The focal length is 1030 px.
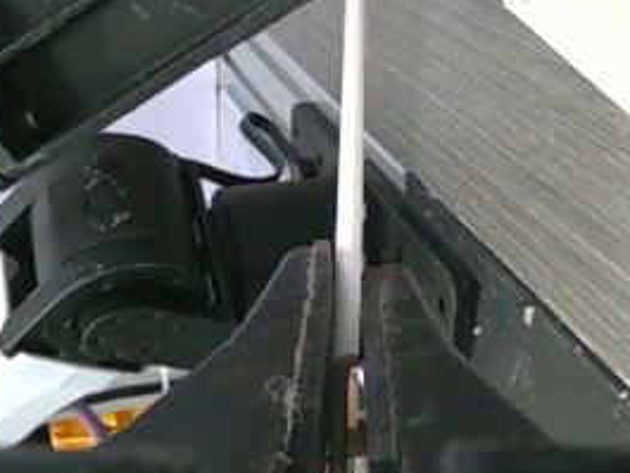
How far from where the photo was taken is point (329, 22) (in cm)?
48.9

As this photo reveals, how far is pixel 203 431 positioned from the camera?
0.282 ft

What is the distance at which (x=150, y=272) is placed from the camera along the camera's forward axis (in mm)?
376

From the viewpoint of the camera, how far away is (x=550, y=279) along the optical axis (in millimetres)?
311

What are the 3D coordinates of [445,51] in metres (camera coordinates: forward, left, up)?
(0.364, -0.047, 0.067)

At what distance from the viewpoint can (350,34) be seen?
0.189 metres

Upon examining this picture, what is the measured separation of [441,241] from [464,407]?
0.957 feet

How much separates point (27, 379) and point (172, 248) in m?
0.082

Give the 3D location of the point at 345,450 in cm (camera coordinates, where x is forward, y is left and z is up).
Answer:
(12.4, -0.4, -2.5)

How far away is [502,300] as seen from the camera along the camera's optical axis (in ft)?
1.123

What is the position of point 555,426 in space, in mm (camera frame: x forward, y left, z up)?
(319, -75, -59)

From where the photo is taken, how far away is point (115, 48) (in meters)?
0.221

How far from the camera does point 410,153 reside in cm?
40.9

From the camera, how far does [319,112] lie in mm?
508
